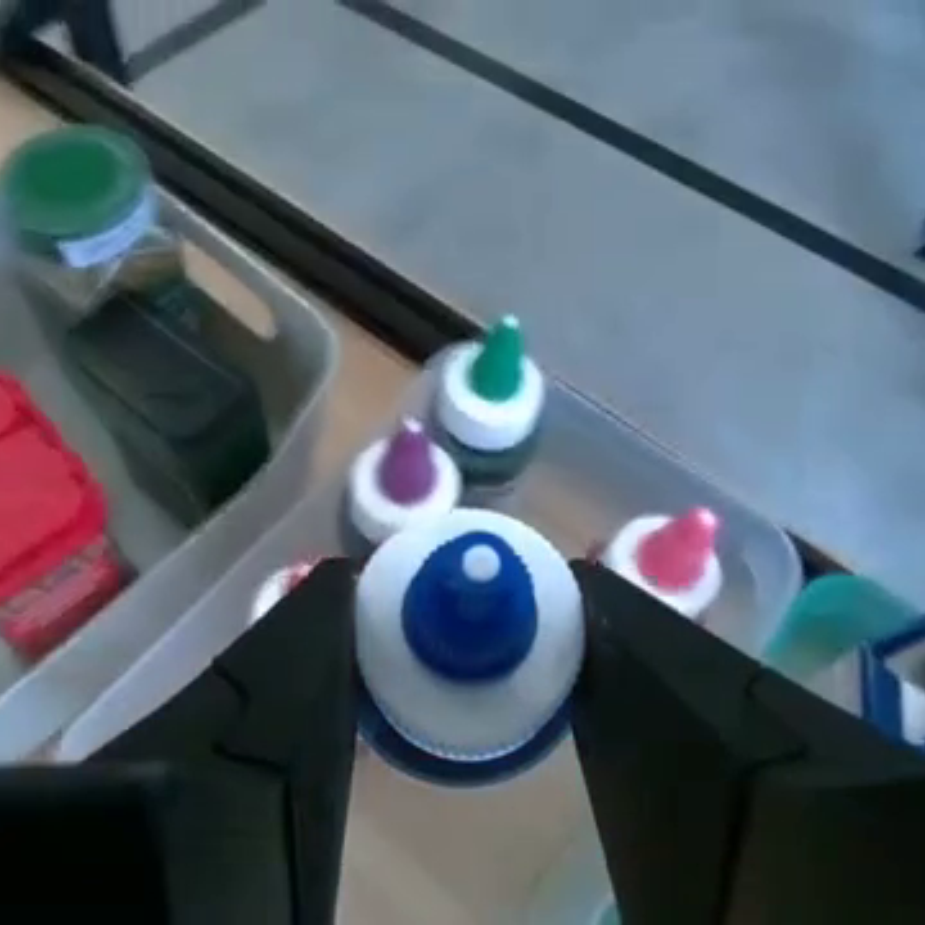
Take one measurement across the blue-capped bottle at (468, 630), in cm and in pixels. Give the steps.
True size: about 3.4 cm
Edge pixels: (468, 510), (468, 784)
Apparent size = 784 - 510 = 274 px
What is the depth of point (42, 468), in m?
0.22
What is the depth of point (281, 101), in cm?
173.0
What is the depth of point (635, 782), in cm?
7.9
